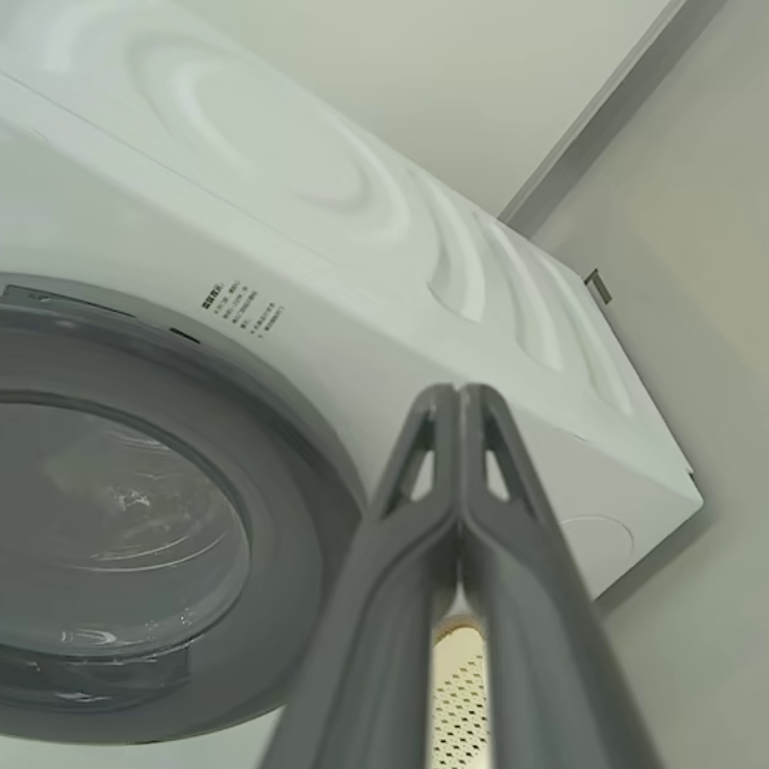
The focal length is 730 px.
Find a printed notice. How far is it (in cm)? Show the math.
Pixel: (236, 302)
Opposite edges: (211, 288), (275, 324)
Span in pixels = √((275 - 211)² + (324 - 288)²) = 73 px
Real span ≈ 4.5 cm
Depth = focal length × real span / span in pixels = 730 × 4.5 / 73 = 45.0 cm
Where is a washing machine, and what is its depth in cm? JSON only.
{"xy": [6, 302], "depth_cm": 43.4}
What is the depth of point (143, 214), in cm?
43.4
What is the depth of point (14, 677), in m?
0.64
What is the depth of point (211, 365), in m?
0.47
